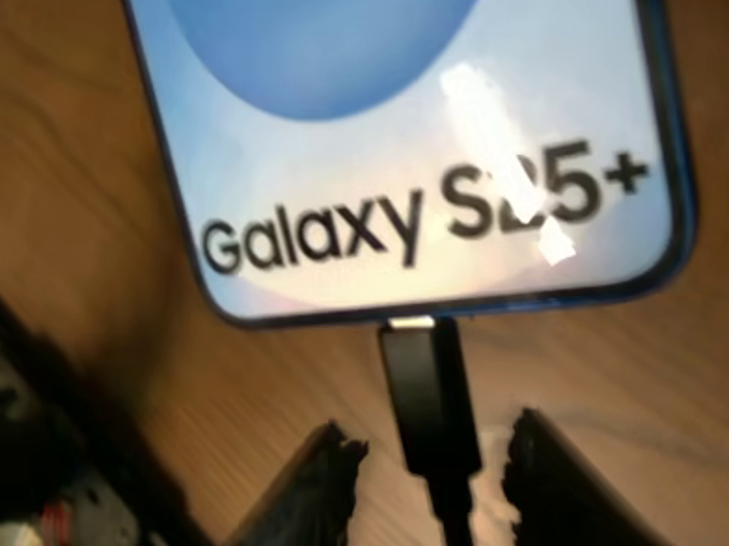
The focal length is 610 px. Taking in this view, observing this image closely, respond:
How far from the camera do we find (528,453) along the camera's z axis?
0.08 metres

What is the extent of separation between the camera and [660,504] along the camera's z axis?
23.8 centimetres

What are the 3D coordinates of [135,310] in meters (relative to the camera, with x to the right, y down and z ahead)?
(-0.154, 0.025, 0.423)

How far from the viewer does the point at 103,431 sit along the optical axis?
1.382 ft

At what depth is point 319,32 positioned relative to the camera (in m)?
0.07

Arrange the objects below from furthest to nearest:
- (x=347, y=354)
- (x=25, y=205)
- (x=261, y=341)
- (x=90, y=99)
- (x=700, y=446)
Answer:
(x=25, y=205), (x=90, y=99), (x=261, y=341), (x=347, y=354), (x=700, y=446)

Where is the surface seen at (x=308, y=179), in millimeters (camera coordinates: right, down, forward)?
(-7, -13, 82)

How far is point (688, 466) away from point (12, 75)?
0.59m

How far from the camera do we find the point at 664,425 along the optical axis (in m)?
0.24

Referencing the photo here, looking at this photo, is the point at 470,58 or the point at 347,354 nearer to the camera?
the point at 470,58

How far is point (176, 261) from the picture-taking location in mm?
405

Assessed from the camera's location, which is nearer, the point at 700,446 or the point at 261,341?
the point at 700,446

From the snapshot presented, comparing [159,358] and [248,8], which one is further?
[159,358]

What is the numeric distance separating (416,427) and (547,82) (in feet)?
0.17

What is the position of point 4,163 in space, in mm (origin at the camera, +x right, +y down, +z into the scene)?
(-305, -94, 534)

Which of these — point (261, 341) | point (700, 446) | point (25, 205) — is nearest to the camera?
point (700, 446)

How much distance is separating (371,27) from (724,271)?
0.713 ft

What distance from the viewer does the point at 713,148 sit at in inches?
9.35

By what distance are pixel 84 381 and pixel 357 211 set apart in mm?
422

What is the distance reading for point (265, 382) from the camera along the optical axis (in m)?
0.35

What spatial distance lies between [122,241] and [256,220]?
0.38m

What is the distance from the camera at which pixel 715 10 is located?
24.1 cm

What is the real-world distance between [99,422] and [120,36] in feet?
0.93
